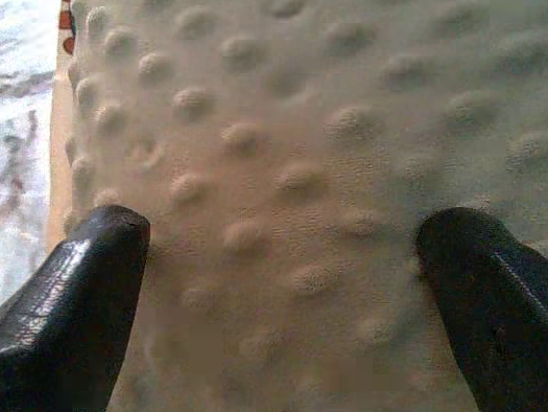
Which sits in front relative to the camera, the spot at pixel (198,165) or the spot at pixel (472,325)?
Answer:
The spot at pixel (472,325).
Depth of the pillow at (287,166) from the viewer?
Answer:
103 mm.
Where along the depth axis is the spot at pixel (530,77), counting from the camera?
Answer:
104 mm.
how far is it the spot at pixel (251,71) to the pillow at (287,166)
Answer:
30 mm.
